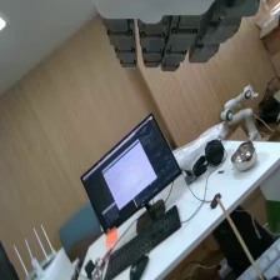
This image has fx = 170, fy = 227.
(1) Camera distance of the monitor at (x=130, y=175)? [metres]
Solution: 1.032 metres.
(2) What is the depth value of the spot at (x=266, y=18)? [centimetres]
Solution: 281.3 centimetres.
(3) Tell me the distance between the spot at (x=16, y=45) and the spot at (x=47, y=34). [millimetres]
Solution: 374 millimetres.
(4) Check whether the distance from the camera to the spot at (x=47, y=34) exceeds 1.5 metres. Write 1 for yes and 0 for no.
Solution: 1
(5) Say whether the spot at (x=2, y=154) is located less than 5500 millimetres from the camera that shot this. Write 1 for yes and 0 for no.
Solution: 1
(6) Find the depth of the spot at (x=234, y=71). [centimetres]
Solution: 279.1 centimetres.
